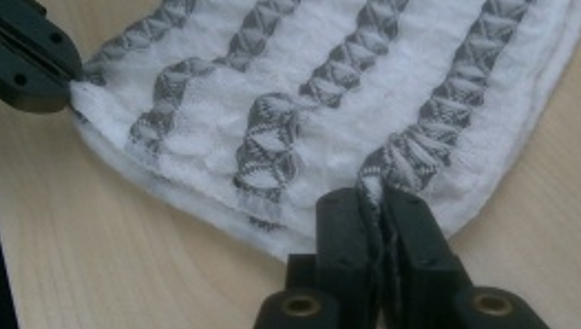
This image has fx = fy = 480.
Could you estimate how far the spot at (x=168, y=67) is from the camera, in m? Number only.
0.155
Could you estimate how far the spot at (x=127, y=144) is from the camera, in m? Number only.
0.132
Could you estimate how far the spot at (x=9, y=177) is from the camera, in m? Number only.
0.159
Could you estimate how far the spot at (x=96, y=60) is from the camera, in m? Number only.
0.162
